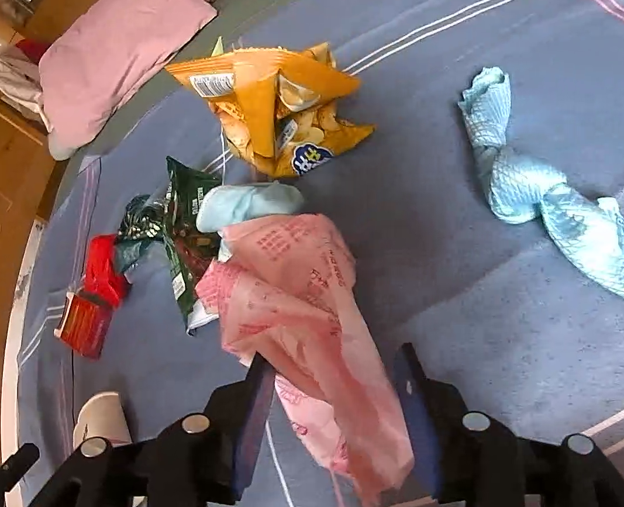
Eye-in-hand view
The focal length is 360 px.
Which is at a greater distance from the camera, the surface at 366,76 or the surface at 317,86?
Of the pair the surface at 366,76 and the surface at 317,86, the one farther out is the surface at 366,76.
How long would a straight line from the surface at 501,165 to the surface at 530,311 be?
The direct distance between the surface at 501,165 and the surface at 530,311 works out to 68 mm.
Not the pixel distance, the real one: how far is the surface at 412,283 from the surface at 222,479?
The surface at 412,283 and the surface at 222,479 sit about 137 mm from each other.
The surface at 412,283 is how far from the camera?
From the lens, the surface at 412,283 is about 176 mm away.
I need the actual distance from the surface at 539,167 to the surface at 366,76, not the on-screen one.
Measured in 3D, the distance from the surface at 539,167 to the surface at 366,76 is 179 mm.
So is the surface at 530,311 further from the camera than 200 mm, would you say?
no
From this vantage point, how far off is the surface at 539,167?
Seen from the camera, the surface at 539,167 lies at a depth of 132 mm.
